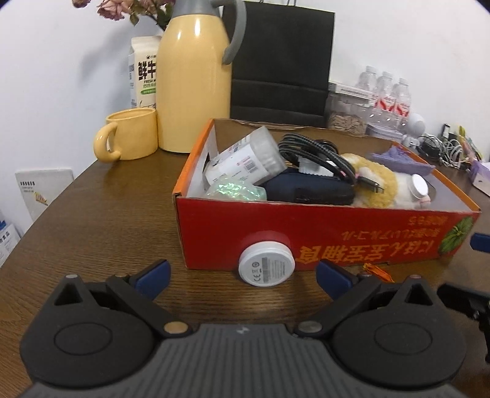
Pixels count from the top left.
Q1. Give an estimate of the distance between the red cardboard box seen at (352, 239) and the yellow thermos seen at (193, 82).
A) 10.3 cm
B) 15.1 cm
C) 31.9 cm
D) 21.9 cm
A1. C) 31.9 cm

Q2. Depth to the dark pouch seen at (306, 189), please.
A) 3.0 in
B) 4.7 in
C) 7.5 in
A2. C) 7.5 in

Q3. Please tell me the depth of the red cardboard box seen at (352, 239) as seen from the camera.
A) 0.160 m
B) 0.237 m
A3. A) 0.160 m

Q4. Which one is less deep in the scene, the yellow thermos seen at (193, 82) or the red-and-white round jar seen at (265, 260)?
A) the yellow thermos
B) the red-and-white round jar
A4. B) the red-and-white round jar

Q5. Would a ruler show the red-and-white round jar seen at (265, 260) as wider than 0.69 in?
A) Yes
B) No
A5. A) Yes

